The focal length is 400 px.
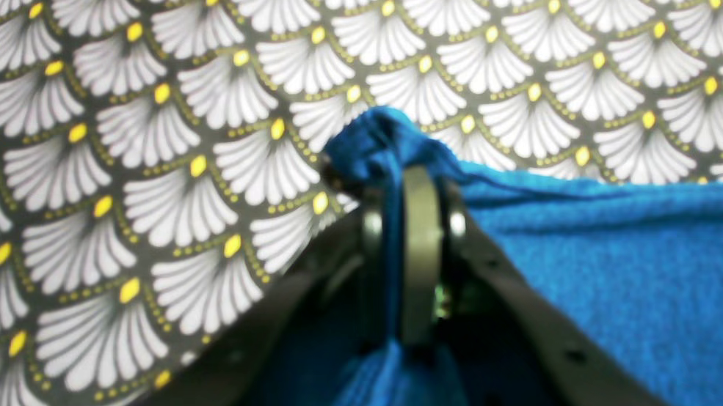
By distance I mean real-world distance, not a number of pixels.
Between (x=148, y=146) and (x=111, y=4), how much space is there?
0.204ft

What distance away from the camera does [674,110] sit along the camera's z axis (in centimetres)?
12.6

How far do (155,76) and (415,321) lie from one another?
0.118 m

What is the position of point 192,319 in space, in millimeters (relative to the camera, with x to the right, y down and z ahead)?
(-46, 32, 114)

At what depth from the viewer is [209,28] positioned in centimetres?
14.8

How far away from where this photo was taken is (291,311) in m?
0.071

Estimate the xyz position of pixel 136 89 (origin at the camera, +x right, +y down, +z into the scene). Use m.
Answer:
(-0.073, -0.037, 0.141)

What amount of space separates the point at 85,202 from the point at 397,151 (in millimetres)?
95

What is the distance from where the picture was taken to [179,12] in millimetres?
152

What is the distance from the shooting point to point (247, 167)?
0.129 m

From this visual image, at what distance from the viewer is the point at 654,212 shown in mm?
104

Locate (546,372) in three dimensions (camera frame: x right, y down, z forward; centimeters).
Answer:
(2.8, 2.6, 5.6)

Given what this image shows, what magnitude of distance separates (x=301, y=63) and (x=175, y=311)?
88 mm

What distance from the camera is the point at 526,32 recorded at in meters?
0.141

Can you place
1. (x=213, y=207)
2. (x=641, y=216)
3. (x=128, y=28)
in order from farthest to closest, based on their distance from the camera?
1. (x=128, y=28)
2. (x=213, y=207)
3. (x=641, y=216)

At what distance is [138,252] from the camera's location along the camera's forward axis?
0.121 metres

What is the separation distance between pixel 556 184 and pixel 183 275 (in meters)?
0.111

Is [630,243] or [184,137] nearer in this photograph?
[630,243]

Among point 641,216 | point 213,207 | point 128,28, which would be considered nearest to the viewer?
point 641,216

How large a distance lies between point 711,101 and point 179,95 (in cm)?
17.9

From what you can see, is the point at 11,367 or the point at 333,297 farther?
the point at 11,367

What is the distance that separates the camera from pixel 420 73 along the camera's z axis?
138 millimetres

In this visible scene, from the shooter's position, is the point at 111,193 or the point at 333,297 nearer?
the point at 333,297
